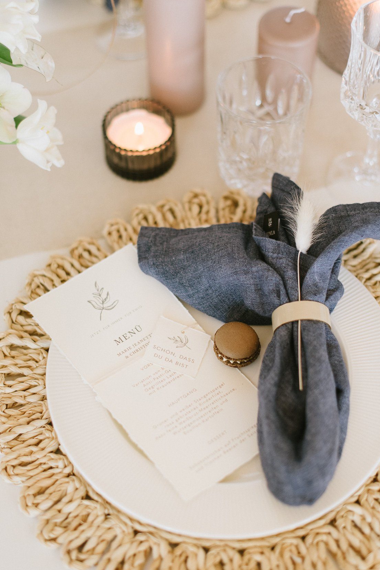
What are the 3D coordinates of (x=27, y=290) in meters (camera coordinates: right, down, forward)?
(-0.20, 0.01, 0.64)

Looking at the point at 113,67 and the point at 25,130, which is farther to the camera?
the point at 113,67

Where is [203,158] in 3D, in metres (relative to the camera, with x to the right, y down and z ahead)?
(0.02, -0.20, 0.81)

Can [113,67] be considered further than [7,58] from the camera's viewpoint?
Yes

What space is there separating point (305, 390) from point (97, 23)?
0.82 m

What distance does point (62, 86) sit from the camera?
2.78 ft

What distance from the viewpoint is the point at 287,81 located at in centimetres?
75

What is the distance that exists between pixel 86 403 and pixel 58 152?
0.28 metres

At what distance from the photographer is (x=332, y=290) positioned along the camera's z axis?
1.84 feet

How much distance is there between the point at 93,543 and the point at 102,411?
12 centimetres

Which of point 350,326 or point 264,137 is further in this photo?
point 264,137

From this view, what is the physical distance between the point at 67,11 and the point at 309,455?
0.92m

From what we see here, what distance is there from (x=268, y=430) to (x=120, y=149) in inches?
18.4

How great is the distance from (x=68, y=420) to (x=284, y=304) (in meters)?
0.24

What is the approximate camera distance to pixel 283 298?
0.54 metres

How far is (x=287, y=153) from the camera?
28.2 inches

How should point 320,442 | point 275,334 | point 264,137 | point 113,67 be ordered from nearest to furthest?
1. point 320,442
2. point 275,334
3. point 264,137
4. point 113,67

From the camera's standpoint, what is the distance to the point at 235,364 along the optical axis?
54 cm

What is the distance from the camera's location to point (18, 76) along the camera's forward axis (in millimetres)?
762

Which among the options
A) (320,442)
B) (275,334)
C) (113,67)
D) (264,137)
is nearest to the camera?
(320,442)

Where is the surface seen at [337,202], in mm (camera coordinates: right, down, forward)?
(213, -120, 749)

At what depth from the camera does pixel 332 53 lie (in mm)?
893

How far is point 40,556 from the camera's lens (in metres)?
0.48
